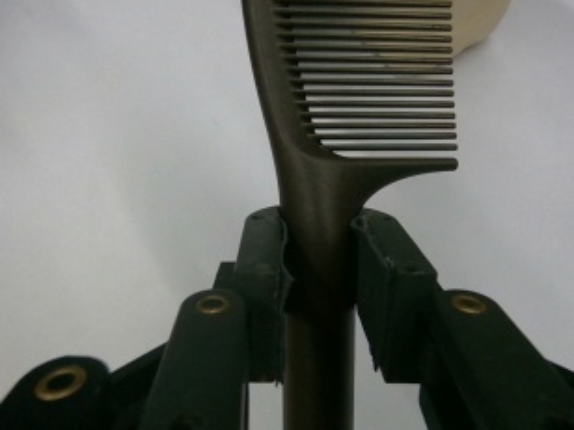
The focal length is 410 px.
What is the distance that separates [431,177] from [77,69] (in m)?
0.223

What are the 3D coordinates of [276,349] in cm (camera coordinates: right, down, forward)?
(-0.2, 2.5, 7.4)

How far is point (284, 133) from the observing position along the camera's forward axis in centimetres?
9.2

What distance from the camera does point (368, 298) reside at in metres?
0.084

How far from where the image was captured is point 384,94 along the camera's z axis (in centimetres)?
9.4

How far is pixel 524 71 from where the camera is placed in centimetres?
24.4

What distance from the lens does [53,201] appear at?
218 mm

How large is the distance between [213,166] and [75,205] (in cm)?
7.7

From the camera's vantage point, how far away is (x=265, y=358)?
0.243 feet

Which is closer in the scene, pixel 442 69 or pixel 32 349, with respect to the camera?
pixel 442 69

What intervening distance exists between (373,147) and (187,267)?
0.137 m

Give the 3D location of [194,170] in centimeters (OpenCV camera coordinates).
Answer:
(-5.1, -2.5, 22.4)

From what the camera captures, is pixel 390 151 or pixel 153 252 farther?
pixel 153 252

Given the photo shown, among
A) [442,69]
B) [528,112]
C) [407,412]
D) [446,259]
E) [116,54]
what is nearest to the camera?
[442,69]

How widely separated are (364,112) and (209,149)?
149 mm

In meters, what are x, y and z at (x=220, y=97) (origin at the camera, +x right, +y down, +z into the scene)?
(-0.039, -0.070, 0.242)

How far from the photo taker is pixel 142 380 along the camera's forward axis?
2.53 inches

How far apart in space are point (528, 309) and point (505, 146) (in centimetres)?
9.0

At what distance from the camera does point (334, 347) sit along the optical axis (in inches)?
3.67

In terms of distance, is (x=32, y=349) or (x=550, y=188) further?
(x=550, y=188)

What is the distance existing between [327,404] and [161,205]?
6.04 inches

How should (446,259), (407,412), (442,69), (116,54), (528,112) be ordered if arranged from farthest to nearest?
(116,54)
(528,112)
(446,259)
(407,412)
(442,69)

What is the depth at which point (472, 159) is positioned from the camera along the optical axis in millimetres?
223
